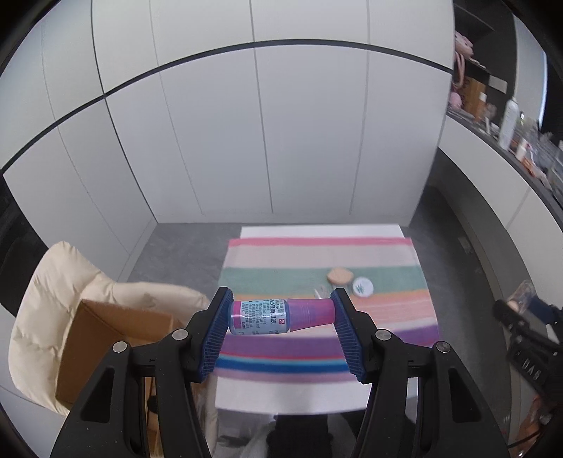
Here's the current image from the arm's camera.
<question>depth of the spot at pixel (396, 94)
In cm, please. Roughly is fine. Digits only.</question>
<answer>69</answer>
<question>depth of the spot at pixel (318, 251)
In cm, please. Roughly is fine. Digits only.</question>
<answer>62</answer>
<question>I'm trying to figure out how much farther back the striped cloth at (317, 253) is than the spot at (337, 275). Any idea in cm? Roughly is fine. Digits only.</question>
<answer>8</answer>
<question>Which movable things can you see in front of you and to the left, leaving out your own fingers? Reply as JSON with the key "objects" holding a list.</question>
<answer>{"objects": ["open cardboard box", "cream-coloured bag or padding", "purple folded-looking item", "tan rounded item", "small round white item with a blue-green centre"]}</answer>
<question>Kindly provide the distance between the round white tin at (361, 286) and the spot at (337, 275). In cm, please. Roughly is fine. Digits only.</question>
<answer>7</answer>
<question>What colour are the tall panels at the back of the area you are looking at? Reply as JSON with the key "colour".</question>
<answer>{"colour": "white"}</answer>
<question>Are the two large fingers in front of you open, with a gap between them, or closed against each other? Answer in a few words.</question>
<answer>Open, with a gap between them.</answer>
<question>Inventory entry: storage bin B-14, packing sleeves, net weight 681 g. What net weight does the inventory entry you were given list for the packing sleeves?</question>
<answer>The entry lists a net weight of 681 g.</answer>
